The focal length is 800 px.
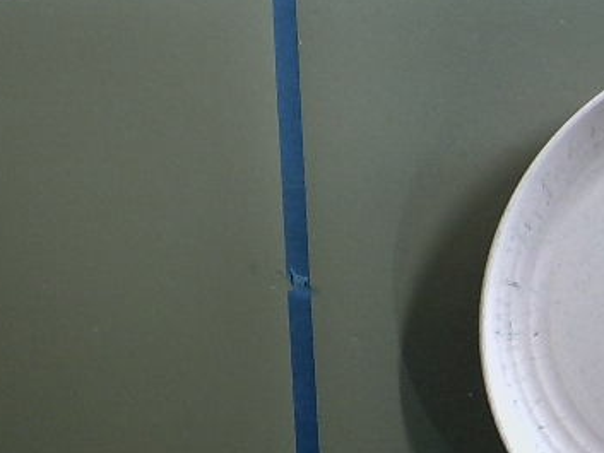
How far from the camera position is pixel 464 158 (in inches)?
13.84

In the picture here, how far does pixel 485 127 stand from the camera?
13.84 inches

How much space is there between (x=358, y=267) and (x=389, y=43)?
9.7cm

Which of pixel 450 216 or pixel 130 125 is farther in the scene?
pixel 450 216

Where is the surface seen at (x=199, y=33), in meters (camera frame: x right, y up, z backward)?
(-0.043, 0.082, -0.330)

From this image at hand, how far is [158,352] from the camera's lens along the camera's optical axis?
1.114ft

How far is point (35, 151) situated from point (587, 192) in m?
0.234

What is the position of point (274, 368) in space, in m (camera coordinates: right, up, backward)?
(-0.012, -0.061, -0.347)

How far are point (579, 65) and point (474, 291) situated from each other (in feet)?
0.353

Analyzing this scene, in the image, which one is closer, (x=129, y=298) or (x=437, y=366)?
(x=129, y=298)

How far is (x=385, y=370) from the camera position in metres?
0.354

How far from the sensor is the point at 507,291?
0.339m

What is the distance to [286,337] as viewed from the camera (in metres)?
0.346

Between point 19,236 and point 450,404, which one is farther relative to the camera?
point 450,404

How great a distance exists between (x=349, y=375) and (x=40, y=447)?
0.136 m

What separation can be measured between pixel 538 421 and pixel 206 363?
140 millimetres

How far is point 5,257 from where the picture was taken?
1.076 ft

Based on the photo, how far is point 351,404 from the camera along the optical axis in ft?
1.158

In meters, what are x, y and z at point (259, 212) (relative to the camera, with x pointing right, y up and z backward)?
(-0.018, 0.006, -0.340)

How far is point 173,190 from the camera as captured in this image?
13.17 inches

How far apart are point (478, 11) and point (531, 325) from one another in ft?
0.443
